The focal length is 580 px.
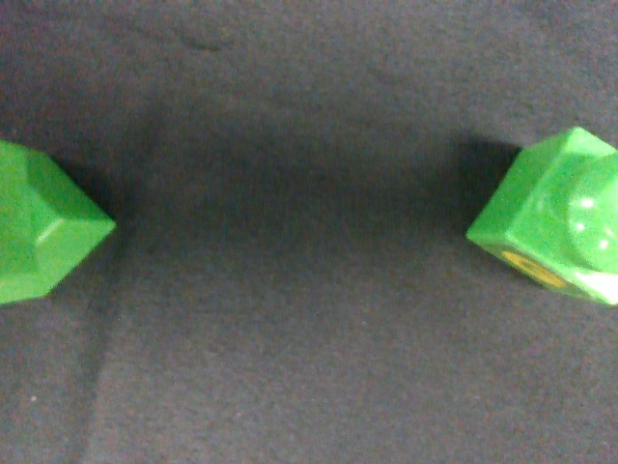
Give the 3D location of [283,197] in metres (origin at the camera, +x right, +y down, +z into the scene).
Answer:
(-0.008, -0.011, 0.176)

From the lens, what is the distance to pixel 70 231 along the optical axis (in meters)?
0.151

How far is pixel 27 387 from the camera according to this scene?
17.8cm

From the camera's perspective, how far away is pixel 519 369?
17.5 centimetres

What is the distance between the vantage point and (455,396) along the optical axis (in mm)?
176

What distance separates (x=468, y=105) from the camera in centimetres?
17.4

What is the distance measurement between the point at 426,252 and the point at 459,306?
19mm

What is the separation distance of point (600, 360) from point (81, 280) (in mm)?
156

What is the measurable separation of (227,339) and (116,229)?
4.7cm

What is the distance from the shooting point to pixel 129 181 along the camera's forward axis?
0.177 metres

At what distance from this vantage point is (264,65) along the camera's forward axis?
17.6 cm

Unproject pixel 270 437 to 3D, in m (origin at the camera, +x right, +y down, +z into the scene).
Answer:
(-0.012, 0.061, 0.177)

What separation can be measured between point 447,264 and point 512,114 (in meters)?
0.048

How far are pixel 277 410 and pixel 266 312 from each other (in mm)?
29

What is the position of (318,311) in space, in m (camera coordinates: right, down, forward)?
(0.002, 0.024, 0.176)

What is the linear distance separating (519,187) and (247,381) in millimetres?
95

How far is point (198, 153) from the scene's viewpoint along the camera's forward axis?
0.578 ft

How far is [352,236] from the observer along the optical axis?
17.6 centimetres
